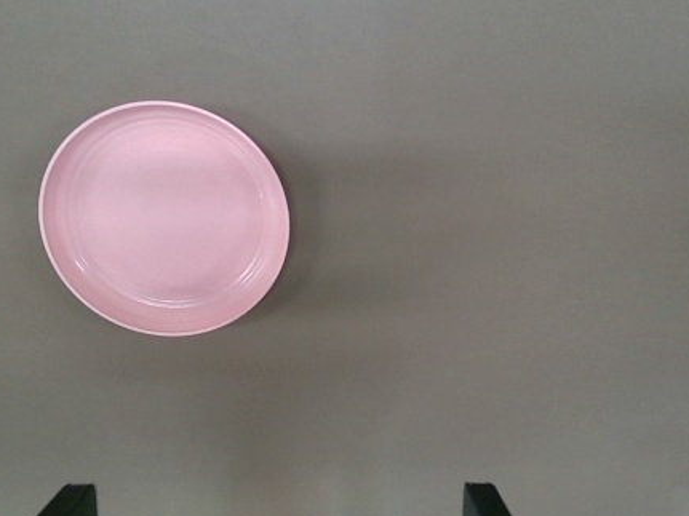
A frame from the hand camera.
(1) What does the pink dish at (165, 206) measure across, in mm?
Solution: 196 millimetres
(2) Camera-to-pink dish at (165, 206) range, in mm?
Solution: 510 millimetres
